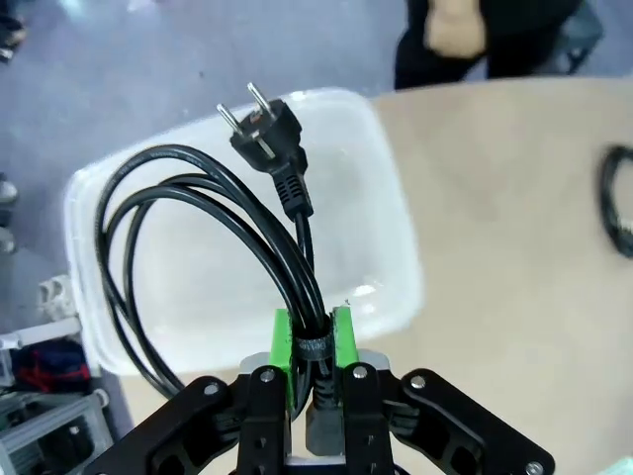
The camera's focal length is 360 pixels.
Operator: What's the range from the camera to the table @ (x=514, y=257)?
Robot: 38.1 cm
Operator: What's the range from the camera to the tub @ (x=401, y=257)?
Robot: 28.6 cm
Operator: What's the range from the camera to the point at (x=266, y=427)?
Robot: 8.5 cm
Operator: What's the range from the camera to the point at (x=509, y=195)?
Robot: 38.4 cm
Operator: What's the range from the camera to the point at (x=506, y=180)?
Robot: 38.5 cm
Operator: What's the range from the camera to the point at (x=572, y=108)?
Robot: 37.6 cm
